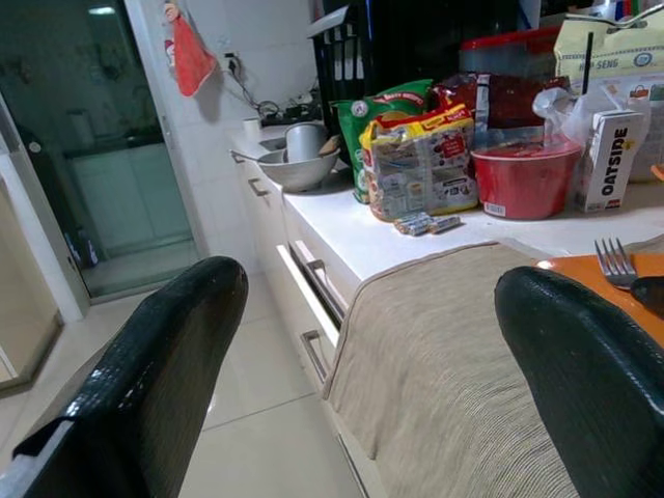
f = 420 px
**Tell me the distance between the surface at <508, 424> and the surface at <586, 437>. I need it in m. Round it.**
about 0.20 meters

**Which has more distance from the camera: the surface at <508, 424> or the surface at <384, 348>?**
the surface at <384, 348>

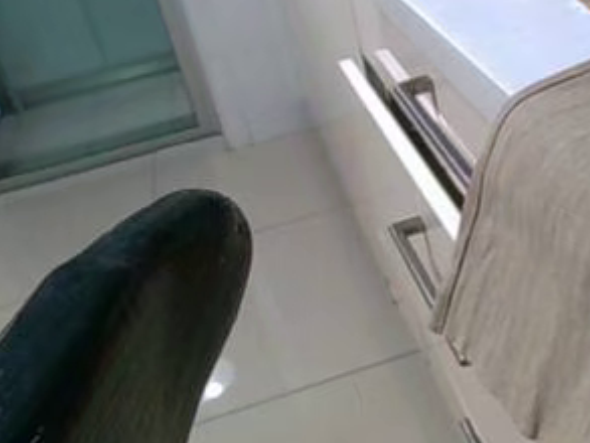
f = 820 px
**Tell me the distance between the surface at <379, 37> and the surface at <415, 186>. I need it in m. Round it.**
about 0.16 meters

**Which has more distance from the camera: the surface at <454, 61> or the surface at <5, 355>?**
the surface at <454, 61>

